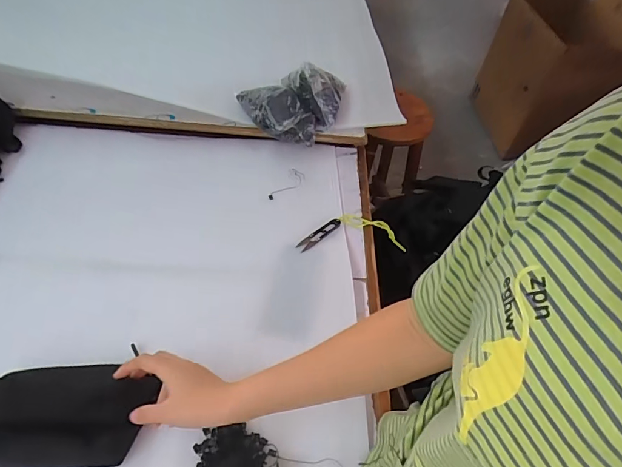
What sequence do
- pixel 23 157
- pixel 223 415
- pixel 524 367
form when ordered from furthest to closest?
pixel 23 157 > pixel 223 415 > pixel 524 367

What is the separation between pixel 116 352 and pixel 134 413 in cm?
14.4

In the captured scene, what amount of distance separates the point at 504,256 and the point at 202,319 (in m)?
0.44

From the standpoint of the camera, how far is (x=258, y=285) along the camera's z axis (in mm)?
625

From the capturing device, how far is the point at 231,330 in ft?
1.91

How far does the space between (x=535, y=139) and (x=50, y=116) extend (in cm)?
254.8

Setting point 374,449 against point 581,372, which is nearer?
point 581,372

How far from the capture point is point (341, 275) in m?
0.68

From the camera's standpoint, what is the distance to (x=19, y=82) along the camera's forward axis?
781 millimetres

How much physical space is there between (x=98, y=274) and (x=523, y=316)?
60.7 centimetres

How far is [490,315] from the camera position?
0.25 m

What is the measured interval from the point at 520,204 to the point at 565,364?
0.10 metres

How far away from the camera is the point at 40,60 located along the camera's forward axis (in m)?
0.78

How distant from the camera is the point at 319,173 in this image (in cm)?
82.1

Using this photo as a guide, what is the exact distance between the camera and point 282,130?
2.596ft

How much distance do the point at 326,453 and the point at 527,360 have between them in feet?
1.23

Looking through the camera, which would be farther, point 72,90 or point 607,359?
point 72,90

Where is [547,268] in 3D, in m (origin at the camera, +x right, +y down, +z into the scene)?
(0.124, 0.019, 0.214)

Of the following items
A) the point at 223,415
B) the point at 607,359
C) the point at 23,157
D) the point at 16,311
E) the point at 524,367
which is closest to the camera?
the point at 607,359

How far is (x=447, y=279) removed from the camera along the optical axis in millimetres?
321

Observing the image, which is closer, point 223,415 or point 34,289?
point 223,415

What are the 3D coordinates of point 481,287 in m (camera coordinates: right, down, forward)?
(0.115, 0.037, 0.275)

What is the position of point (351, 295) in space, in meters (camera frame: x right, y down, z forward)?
(0.065, 0.100, 0.659)
